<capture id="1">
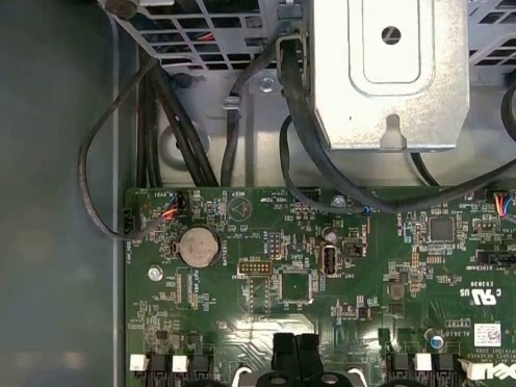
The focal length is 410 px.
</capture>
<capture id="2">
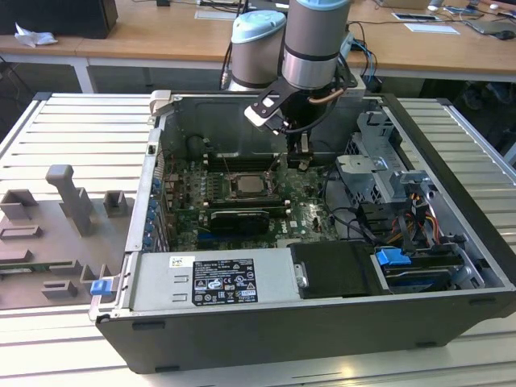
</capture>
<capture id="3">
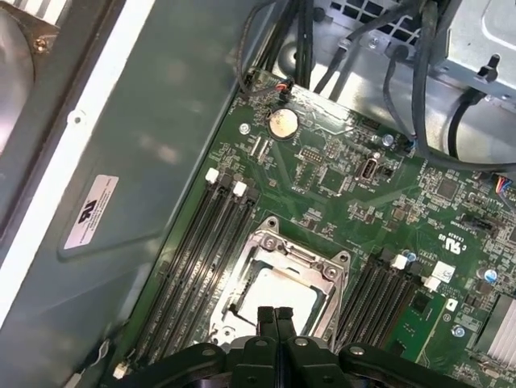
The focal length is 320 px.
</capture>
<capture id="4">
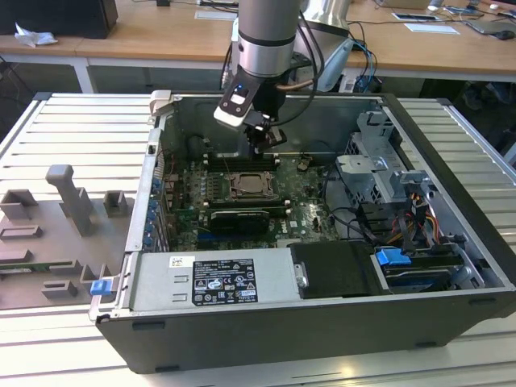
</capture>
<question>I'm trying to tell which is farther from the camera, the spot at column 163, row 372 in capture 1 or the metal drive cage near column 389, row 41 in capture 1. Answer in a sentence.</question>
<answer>The more distant is the spot at column 163, row 372 in capture 1.</answer>
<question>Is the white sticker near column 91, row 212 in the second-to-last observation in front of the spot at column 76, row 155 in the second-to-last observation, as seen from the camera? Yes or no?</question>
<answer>no</answer>
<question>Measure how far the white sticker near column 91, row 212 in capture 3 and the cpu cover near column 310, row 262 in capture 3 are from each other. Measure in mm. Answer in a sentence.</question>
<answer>My estimate is 146 mm.</answer>
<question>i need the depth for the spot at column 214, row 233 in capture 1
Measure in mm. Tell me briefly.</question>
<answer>About 209 mm.</answer>
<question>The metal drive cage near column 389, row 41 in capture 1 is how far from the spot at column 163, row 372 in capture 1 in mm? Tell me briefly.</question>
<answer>Roughly 176 mm.</answer>
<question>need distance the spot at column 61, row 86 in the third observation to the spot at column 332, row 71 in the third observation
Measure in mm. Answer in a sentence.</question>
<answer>My estimate is 204 mm.</answer>
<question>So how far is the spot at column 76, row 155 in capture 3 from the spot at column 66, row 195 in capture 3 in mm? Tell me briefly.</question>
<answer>Just about 11 mm.</answer>
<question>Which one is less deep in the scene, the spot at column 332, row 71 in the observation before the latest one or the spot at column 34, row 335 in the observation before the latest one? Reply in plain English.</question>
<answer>Should be the spot at column 34, row 335 in the observation before the latest one.</answer>
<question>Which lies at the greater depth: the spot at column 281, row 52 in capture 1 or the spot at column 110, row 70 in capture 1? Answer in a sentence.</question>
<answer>The spot at column 110, row 70 in capture 1, it's more distant.</answer>
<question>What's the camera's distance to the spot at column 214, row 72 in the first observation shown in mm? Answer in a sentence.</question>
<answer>The camera is 222 mm from the spot at column 214, row 72 in the first observation shown.</answer>
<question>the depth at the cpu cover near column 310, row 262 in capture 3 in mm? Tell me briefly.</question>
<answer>Roughly 220 mm from the viewpoint.</answer>
